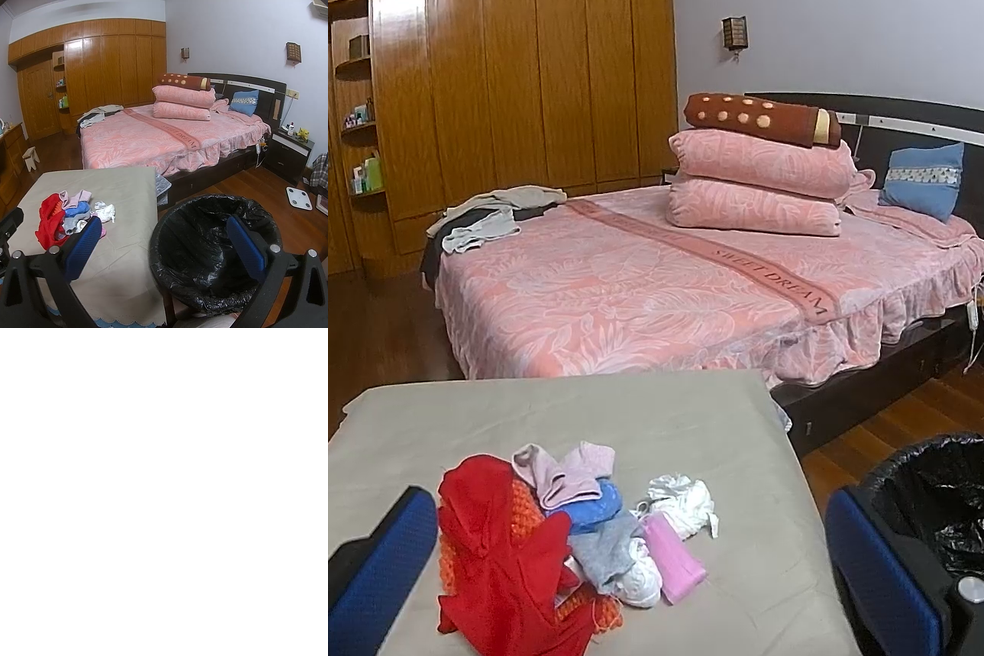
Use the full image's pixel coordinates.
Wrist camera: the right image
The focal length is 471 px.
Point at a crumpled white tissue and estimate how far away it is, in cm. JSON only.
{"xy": [683, 498], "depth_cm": 41.5}
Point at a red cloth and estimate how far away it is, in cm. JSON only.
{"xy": [510, 594], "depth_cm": 28.8}
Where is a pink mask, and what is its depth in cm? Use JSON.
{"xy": [673, 561], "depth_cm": 36.2}
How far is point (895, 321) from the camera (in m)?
1.204
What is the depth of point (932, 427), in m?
1.270
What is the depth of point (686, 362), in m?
0.888
